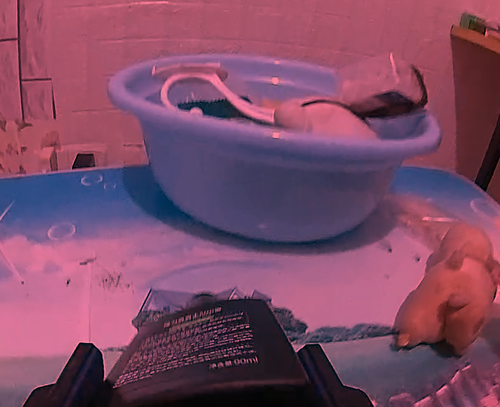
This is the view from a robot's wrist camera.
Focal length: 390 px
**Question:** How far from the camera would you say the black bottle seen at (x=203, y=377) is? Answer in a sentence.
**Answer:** The camera sees the black bottle seen at (x=203, y=377) at a depth of 0.087 meters.

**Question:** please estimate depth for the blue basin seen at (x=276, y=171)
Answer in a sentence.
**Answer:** The blue basin seen at (x=276, y=171) appears at a camera distance of 0.220 meters.

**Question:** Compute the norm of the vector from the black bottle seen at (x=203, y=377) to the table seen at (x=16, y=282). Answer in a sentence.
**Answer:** The distance of the black bottle seen at (x=203, y=377) from the table seen at (x=16, y=282) is about 0.179 meters.

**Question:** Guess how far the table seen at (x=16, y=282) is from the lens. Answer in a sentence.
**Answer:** The table seen at (x=16, y=282) appears at a camera distance of 0.207 meters.

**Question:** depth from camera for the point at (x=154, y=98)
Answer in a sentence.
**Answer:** The point at (x=154, y=98) is at a depth of 0.325 meters.

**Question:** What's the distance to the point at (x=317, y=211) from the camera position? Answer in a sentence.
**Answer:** The estimated depth of the point at (x=317, y=211) from the camera is 0.244 meters.

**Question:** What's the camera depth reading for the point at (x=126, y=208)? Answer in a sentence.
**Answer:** In this image, the depth of the point at (x=126, y=208) is roughly 0.293 meters.

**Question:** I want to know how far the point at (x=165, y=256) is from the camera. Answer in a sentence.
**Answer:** The distance from the camera to the point at (x=165, y=256) is 0.249 meters.

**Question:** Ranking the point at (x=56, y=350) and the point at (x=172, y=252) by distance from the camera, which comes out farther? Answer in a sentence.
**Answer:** Between the point at (x=56, y=350) and the point at (x=172, y=252), the object deeper in the scene is the point at (x=172, y=252).

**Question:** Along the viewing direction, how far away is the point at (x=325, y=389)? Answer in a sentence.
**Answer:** The point at (x=325, y=389) lies at roughly 0.091 meters from the camera.

